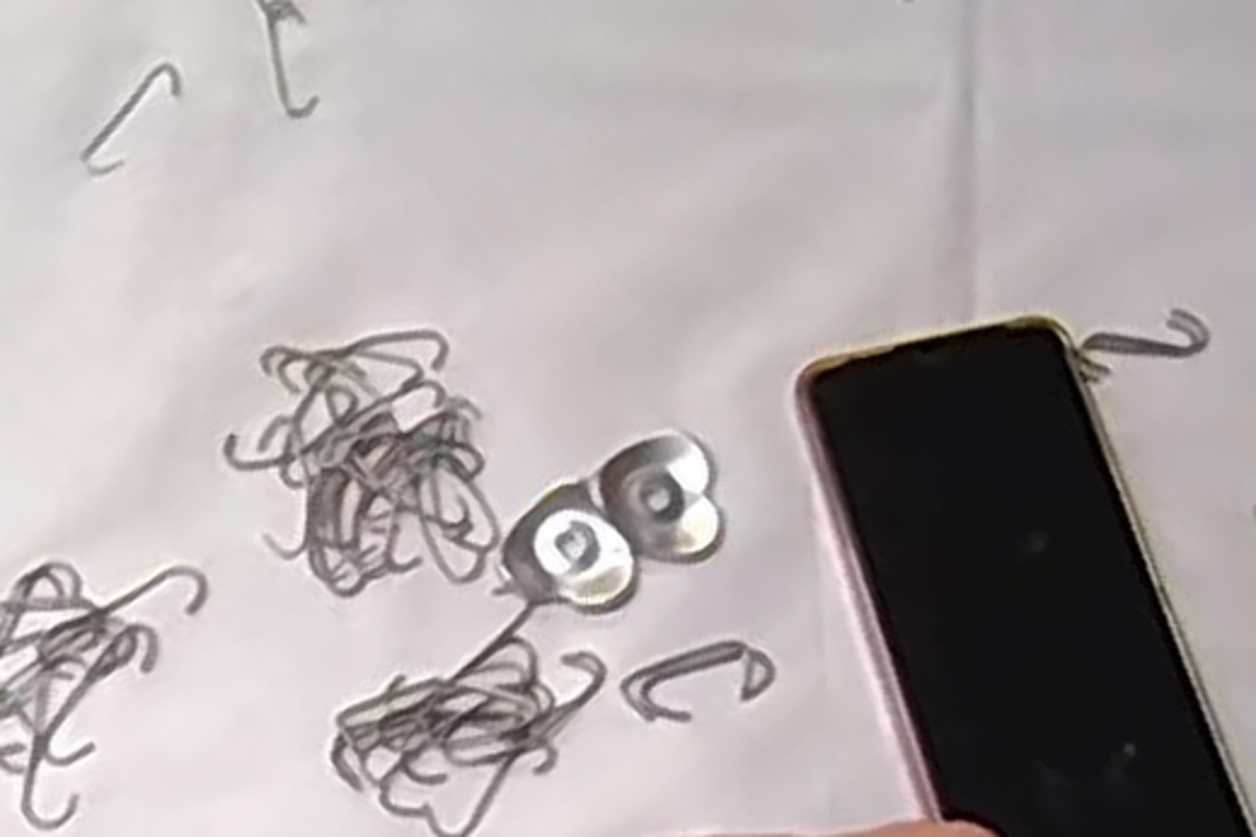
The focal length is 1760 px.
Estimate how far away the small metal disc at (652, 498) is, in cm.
47.9
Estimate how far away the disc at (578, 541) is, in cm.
47.6
